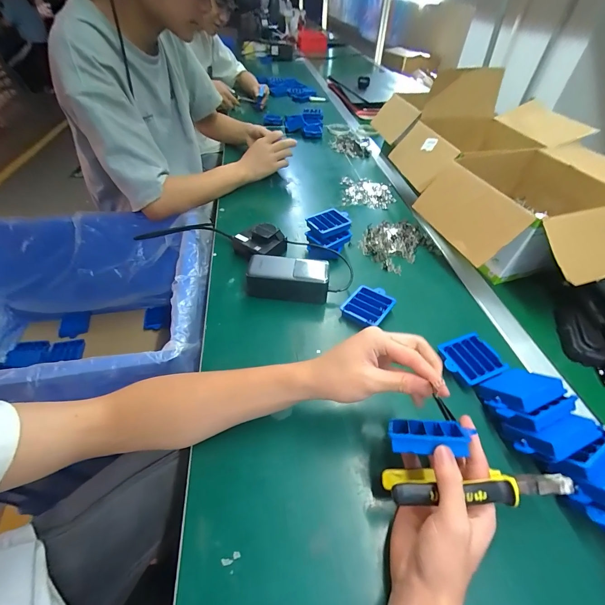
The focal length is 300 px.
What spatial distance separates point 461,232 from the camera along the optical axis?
1.780 ft

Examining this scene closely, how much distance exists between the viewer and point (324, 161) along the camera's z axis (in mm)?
873

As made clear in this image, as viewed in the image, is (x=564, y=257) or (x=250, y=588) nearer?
(x=250, y=588)

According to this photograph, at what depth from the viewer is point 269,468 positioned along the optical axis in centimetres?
33.2

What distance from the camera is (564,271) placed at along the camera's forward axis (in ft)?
1.396

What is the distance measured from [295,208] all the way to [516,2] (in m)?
1.264

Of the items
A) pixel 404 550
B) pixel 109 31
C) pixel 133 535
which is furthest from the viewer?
pixel 109 31

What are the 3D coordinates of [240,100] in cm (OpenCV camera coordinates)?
(-23.3, -75.4, 112.4)

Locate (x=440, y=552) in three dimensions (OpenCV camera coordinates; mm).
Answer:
(103, 185, 223)

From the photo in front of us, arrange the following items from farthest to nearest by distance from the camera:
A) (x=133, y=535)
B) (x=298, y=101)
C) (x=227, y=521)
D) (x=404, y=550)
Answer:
(x=298, y=101), (x=133, y=535), (x=227, y=521), (x=404, y=550)

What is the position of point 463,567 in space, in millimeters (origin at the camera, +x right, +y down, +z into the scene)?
(117, 193, 219)

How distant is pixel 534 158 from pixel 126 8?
832 millimetres

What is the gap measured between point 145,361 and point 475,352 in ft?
1.475

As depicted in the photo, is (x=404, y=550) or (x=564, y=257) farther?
(x=564, y=257)

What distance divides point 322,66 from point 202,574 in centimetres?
280.2

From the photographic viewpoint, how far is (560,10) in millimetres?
1116

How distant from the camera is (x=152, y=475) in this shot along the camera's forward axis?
0.414 m

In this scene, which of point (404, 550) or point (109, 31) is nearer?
point (404, 550)

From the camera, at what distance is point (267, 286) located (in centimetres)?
47.3

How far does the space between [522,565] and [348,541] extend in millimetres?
163

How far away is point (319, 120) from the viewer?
104.6 centimetres

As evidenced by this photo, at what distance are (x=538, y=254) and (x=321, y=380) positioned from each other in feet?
1.462

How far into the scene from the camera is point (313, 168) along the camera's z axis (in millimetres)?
856
